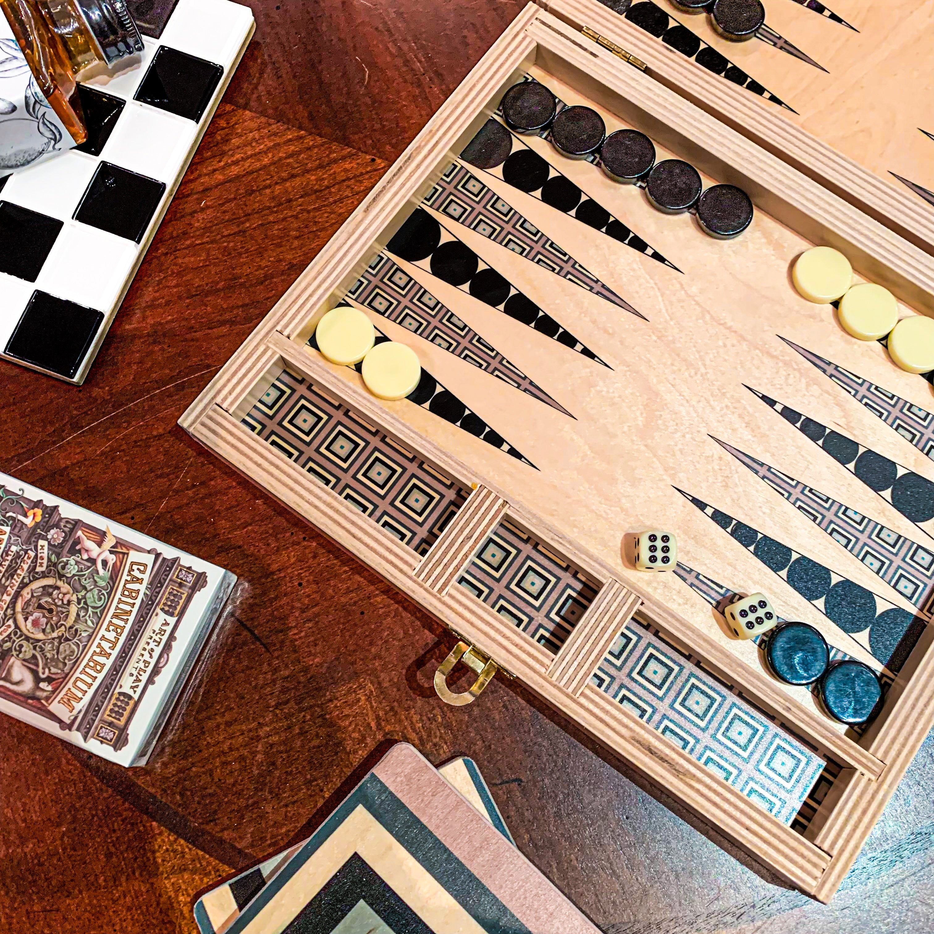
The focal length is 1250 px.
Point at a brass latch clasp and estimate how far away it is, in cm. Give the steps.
Location: (473, 665)
Opposite edges: (441, 699), (483, 654)
Size in the image = √((483 − 441)² + (699 − 654)²) = 62 px
Actual size ≈ 1.9 cm
Distance = focal length × actual size / size in the image = 1250 × 1.9 / 62 = 38.3 cm
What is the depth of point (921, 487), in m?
0.400
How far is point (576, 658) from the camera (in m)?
0.373
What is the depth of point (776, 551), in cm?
39.7
